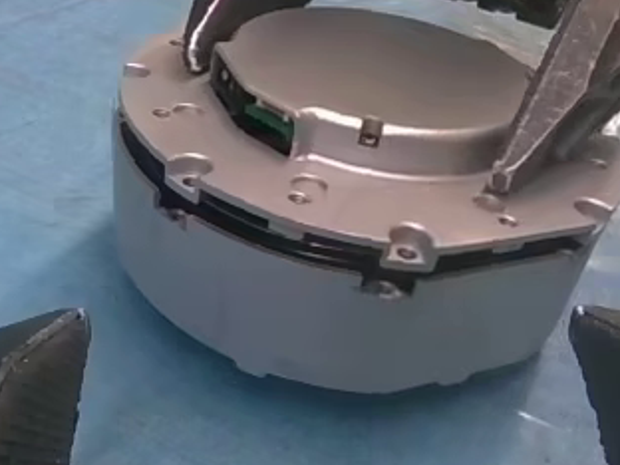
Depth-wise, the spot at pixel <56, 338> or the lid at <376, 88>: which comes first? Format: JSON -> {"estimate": "spot at pixel <56, 338>"}
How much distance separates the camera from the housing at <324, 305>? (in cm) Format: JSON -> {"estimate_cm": 12.2}
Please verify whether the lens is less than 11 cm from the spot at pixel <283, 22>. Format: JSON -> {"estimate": false}
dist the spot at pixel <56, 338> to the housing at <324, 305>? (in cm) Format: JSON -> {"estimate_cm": 4.6}
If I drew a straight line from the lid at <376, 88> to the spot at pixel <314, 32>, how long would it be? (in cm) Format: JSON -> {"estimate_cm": 2.4}
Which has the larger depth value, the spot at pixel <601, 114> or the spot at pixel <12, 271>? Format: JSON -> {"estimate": "spot at pixel <12, 271>"}
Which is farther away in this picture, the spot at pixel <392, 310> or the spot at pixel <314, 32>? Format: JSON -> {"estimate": "spot at pixel <314, 32>"}
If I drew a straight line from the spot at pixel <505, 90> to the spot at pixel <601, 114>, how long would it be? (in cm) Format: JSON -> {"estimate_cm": 1.7}
